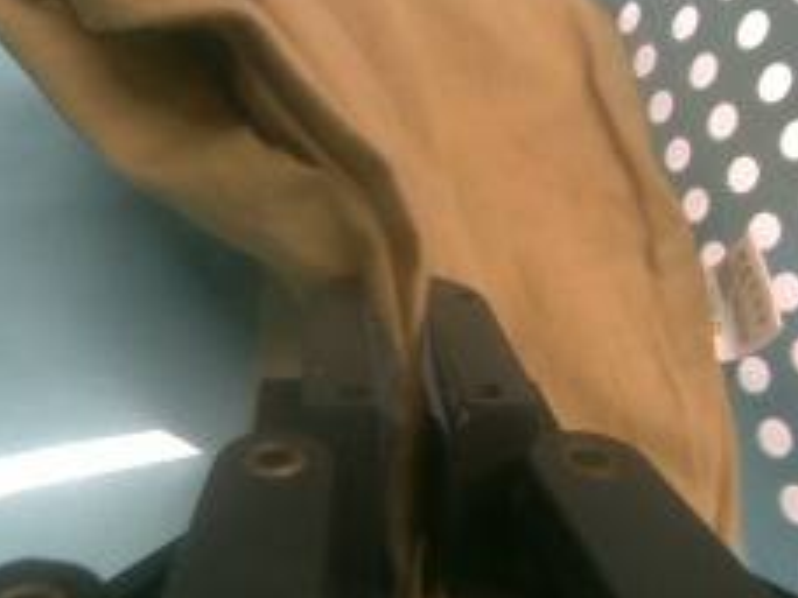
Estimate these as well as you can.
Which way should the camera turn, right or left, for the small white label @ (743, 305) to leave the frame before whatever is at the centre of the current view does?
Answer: Left.
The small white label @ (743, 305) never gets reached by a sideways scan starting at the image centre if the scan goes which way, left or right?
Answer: Left.
